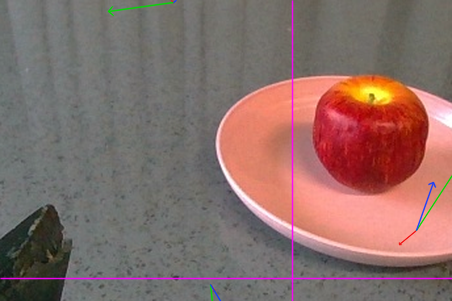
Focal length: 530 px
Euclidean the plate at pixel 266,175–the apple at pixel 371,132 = 8.1 centimetres.
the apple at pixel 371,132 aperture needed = 6.7 centimetres.
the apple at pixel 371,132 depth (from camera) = 30.2 centimetres.
